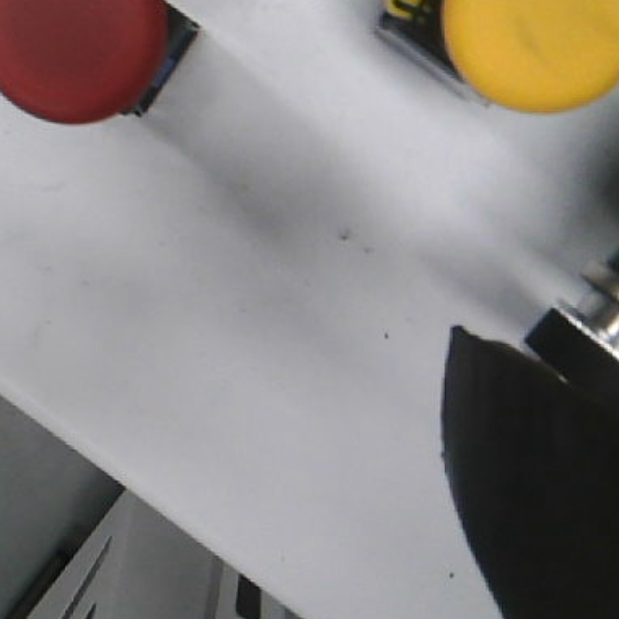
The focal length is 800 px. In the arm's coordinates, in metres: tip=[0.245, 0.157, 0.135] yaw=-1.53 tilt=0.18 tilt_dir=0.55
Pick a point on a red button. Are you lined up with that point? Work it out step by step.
Red button: pixel (67, 4)
Where the gripper would land: (235, 243)
Error right in the image ≈ -0.032 m
Error up in the image ≈ 0.063 m
Image right, in the arm's axes = (cos(yaw), sin(yaw)) = (cos(-1.53), sin(-1.53)) = (0.041, -0.999)
Image up, in the arm's axes = (-sin(yaw), cos(yaw)) = (0.999, 0.041)
Move = error right × image right + error up × image up = -0.032 × (0.041, -0.999) + 0.063 × (0.999, 0.041) = (0.062, 0.035) m
Goal = tip + move = (0.245, 0.157) + (0.062, 0.035) = (0.307, 0.192) m
Distance to move = √(0.062² + 0.035²) = 0.071 m
Lined up (within 0.02 m)? 0.071 ≥ 0.02, so no
